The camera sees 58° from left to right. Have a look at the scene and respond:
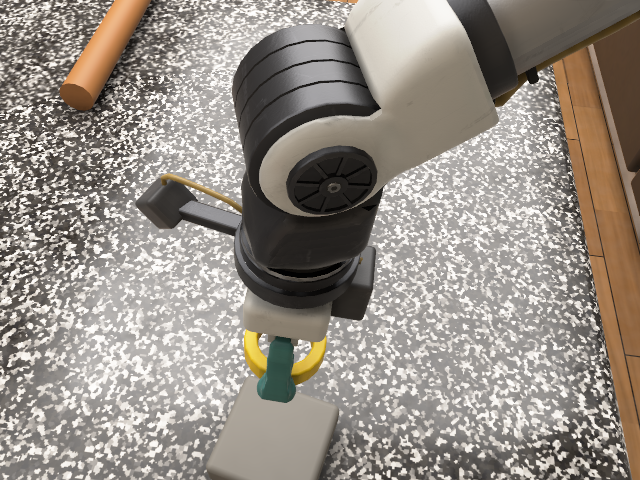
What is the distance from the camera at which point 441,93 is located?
0.21 metres

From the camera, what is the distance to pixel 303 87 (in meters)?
0.22

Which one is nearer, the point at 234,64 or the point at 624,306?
the point at 234,64

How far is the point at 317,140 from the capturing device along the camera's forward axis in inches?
8.45

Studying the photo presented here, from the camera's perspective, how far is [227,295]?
608mm

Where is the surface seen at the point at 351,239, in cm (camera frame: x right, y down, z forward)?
(1.5, 0.0, 27.4)

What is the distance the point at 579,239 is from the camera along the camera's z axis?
0.68m

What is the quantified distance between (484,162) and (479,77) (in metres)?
0.56

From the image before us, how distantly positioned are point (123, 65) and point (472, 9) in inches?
28.64

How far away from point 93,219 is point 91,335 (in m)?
0.15

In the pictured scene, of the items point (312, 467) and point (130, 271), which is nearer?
point (312, 467)

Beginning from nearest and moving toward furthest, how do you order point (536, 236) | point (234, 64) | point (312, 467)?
point (312, 467), point (536, 236), point (234, 64)

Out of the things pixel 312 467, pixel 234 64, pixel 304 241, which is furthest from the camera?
pixel 234 64

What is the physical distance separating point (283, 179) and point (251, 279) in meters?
0.09

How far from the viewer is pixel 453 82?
210 millimetres

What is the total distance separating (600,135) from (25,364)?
2.21 meters

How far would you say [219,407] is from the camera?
1.757 ft

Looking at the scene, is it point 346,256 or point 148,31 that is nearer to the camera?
point 346,256

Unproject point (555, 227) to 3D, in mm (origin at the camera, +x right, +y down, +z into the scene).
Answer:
(277, -15, 684)

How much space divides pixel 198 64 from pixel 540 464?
2.190 ft

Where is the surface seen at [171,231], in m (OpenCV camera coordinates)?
(-0.167, -0.010, 0.655)

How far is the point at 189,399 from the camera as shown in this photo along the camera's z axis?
539 mm

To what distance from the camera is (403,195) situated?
0.70m
